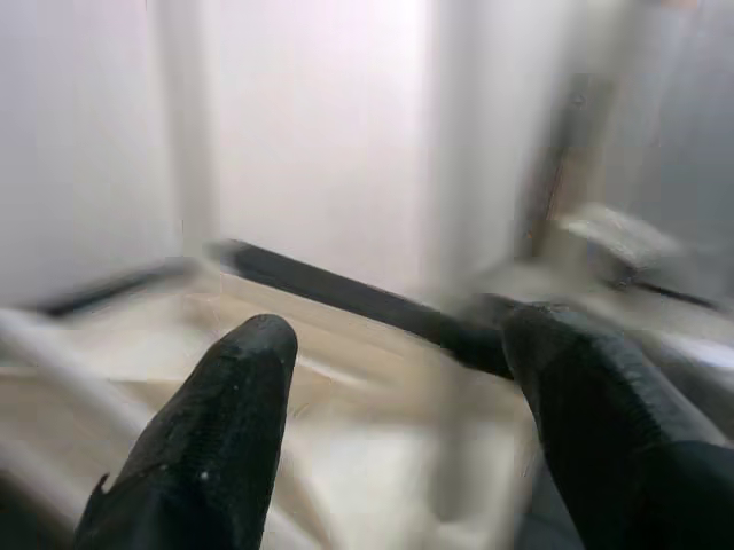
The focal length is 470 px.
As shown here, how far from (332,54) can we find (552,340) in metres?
0.800

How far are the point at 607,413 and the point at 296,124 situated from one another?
2.561 feet

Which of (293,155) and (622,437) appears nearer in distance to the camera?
(622,437)

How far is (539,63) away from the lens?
822mm

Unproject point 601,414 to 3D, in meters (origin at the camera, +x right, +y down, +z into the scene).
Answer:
(0.033, 0.021, 0.067)

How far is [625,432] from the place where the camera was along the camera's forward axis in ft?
0.206

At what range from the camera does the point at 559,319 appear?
85mm

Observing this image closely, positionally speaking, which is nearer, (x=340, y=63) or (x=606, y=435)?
(x=606, y=435)

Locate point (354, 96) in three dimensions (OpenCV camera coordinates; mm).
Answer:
(-30, -314, 832)

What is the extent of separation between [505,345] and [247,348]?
2.20 inches

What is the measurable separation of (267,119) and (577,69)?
0.549 metres

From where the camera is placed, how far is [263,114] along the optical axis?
73.0cm

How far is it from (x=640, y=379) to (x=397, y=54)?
2.797 ft

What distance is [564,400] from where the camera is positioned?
0.077 meters

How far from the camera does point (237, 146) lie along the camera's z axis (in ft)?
2.346

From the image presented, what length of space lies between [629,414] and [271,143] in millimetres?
759

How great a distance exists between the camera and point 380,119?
2.814 ft

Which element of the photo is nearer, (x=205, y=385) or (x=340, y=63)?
(x=205, y=385)

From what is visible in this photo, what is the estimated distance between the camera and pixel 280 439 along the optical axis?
0.087 m

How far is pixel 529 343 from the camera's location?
0.294 ft

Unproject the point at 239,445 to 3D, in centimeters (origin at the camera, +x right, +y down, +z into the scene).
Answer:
(-1.8, 2.4, 6.4)
